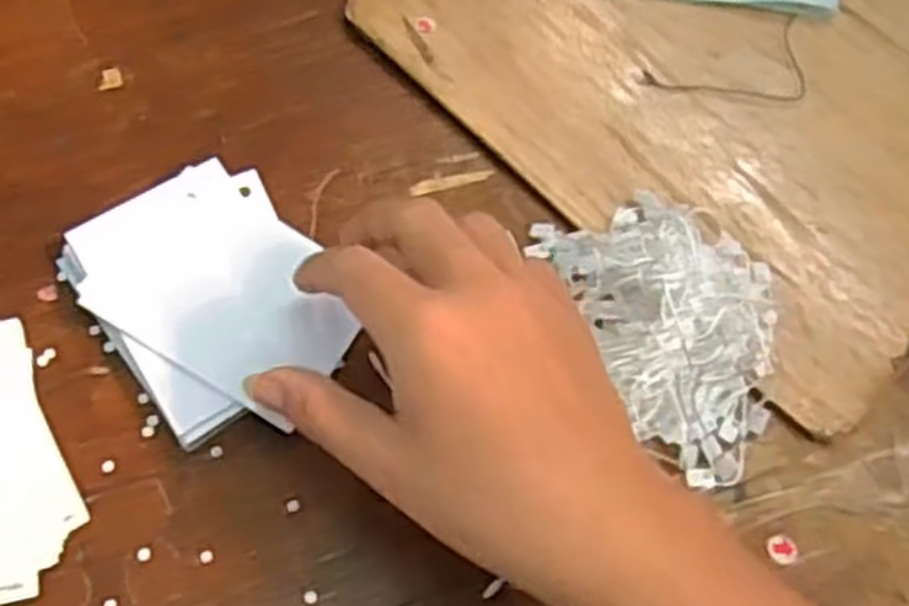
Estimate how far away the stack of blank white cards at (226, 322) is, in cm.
40.3
